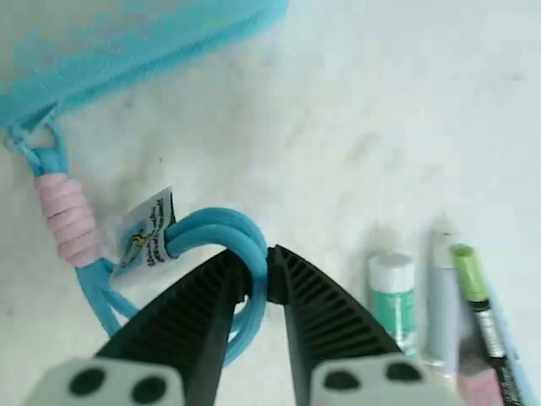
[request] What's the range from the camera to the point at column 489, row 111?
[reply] 6.9 in.
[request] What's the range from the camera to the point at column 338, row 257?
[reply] 7.1 in.
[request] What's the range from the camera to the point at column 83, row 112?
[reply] 6.0 in.
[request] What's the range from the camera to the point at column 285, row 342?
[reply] 7.3 in.
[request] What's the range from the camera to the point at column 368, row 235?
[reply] 7.1 in.
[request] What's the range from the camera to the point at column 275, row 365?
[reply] 7.3 in.
